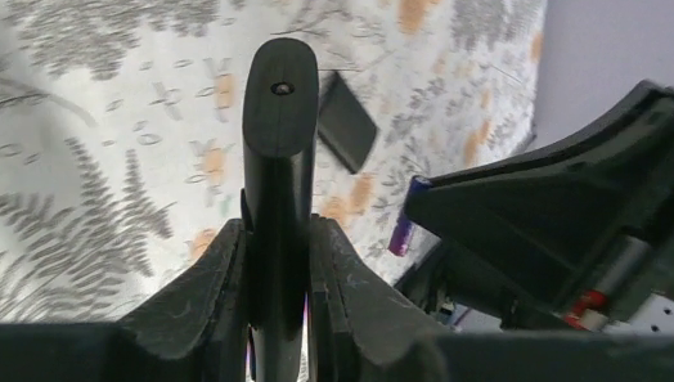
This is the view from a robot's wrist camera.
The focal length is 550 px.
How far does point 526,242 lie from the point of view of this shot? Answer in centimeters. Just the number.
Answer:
25
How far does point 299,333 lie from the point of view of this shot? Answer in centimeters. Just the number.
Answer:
14
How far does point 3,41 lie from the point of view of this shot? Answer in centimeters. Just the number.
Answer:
17
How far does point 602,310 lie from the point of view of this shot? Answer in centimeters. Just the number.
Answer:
25
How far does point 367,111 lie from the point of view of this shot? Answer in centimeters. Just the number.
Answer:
38
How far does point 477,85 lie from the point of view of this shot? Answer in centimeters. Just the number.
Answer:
55
